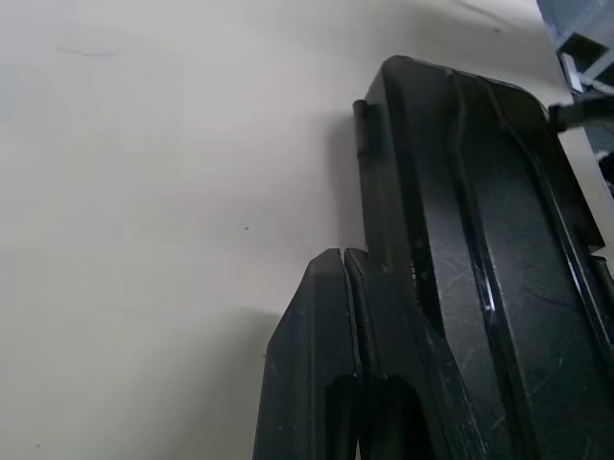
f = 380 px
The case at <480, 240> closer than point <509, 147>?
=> Yes
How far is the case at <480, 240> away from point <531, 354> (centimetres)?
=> 3.4 cm
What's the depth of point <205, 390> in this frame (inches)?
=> 3.9 in
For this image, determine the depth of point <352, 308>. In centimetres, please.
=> 6.8 cm
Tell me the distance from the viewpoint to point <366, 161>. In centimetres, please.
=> 14.2 cm
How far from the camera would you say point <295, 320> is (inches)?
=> 2.6 in
